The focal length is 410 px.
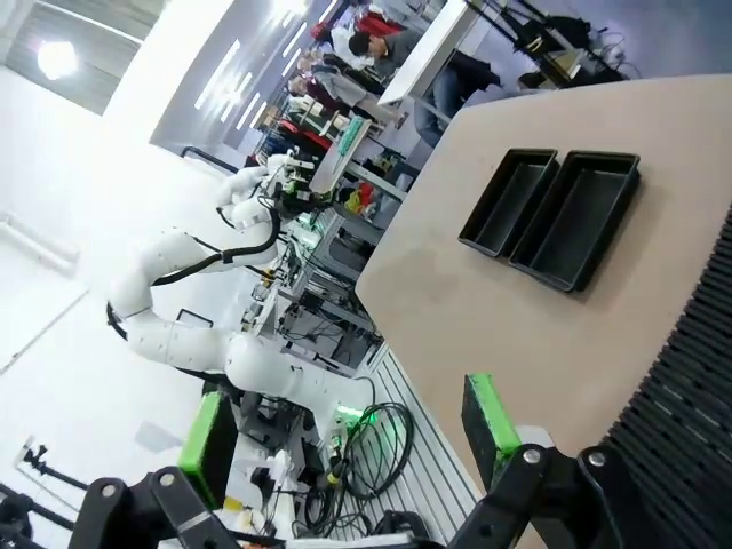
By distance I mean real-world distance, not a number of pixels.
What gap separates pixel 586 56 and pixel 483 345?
2.182 metres

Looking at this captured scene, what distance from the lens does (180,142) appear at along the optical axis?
501.4cm

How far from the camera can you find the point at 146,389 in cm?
342.8

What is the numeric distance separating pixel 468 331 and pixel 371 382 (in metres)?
0.557

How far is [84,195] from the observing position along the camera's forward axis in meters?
3.877

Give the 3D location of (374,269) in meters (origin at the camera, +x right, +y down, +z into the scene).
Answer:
(0.014, -0.039, 1.078)

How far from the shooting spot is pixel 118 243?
13.670 feet

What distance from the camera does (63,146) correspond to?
11.903 feet

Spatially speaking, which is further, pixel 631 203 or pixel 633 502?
pixel 631 203

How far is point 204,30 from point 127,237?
2479 mm

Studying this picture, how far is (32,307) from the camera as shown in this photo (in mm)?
3178

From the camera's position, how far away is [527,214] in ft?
1.846

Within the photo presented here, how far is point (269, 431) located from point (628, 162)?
3879mm

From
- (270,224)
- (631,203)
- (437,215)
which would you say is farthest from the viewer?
(270,224)

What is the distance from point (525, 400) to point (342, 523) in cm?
68.3

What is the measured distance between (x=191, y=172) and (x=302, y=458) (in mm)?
3902

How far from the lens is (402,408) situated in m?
0.917

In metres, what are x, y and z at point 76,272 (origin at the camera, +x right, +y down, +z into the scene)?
(-3.542, -0.137, 4.113)

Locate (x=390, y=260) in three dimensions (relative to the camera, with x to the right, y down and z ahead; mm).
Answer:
(53, -59, 1012)

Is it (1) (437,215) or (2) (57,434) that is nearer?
(1) (437,215)

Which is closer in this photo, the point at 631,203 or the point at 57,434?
the point at 631,203

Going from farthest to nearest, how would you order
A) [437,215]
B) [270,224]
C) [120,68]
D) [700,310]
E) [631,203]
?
1. [120,68]
2. [270,224]
3. [437,215]
4. [631,203]
5. [700,310]

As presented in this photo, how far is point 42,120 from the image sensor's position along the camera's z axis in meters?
3.435
